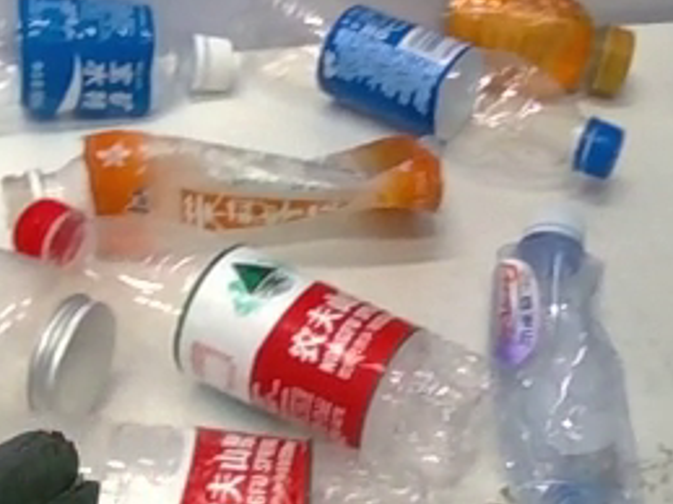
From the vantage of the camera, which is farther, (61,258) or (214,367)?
(61,258)

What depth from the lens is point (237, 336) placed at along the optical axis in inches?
18.43

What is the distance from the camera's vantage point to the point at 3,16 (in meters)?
0.625

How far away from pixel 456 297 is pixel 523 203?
85 mm

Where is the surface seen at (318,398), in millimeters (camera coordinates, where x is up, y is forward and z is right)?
(-59, 454, -6)

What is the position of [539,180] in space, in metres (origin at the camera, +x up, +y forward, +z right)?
(0.040, 0.631, 0.116)

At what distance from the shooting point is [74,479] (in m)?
0.147

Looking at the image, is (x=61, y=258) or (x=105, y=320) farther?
(x=61, y=258)

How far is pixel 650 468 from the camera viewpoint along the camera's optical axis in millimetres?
492

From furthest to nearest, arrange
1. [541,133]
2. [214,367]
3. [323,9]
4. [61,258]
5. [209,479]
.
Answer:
[323,9] → [541,133] → [61,258] → [214,367] → [209,479]

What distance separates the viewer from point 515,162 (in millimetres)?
633

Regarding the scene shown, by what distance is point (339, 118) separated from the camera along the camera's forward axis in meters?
0.663

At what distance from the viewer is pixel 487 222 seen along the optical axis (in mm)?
607

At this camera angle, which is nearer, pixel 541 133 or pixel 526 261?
pixel 526 261

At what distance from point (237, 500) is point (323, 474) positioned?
0.046 metres

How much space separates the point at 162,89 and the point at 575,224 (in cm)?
25.1

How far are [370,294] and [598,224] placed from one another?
0.461ft

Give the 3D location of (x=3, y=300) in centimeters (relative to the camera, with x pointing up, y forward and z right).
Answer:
(-2.0, 46.6, -13.2)

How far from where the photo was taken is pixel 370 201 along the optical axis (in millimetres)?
550

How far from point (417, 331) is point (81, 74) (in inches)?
10.27

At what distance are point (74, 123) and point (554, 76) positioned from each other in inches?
10.93

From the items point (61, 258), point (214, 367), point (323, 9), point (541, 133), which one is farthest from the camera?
point (323, 9)

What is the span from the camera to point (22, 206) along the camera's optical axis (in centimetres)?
54.4
